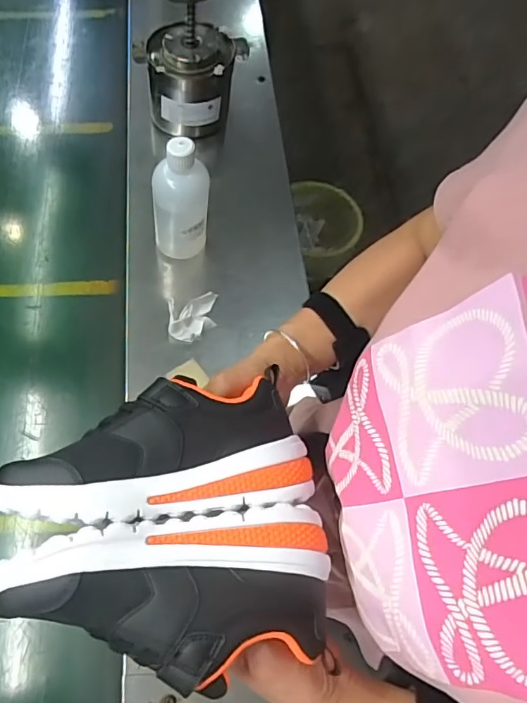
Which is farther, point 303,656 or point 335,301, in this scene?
point 335,301

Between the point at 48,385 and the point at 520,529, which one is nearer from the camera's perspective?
the point at 520,529

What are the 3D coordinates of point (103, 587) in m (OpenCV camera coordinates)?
(-0.102, 0.149, 0.285)

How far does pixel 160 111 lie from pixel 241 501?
0.75 meters

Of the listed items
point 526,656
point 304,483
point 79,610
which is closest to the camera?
point 526,656

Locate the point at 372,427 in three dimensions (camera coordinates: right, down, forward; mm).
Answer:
(67, 52, 337)

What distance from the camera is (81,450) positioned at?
0.32 m

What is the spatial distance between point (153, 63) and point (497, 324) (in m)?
0.72

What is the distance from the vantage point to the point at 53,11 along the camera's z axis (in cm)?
106.7

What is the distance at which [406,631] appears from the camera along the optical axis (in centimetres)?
29.1

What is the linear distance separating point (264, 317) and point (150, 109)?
0.44 meters

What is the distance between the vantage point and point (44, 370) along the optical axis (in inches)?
26.09

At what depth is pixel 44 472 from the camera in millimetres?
306

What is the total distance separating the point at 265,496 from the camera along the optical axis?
13.22 inches

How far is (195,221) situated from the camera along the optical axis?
2.252ft

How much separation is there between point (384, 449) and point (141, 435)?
0.16 metres

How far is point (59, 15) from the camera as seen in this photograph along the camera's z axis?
3.498ft

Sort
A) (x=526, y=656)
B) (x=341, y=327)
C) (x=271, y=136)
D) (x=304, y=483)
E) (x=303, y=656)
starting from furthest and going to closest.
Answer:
(x=271, y=136) → (x=341, y=327) → (x=304, y=483) → (x=303, y=656) → (x=526, y=656)

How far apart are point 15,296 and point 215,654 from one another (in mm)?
610

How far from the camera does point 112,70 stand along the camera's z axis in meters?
1.07

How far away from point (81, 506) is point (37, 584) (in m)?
0.05

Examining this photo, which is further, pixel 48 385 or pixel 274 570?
pixel 48 385

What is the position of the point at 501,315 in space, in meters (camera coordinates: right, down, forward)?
(0.116, -0.017, 0.276)
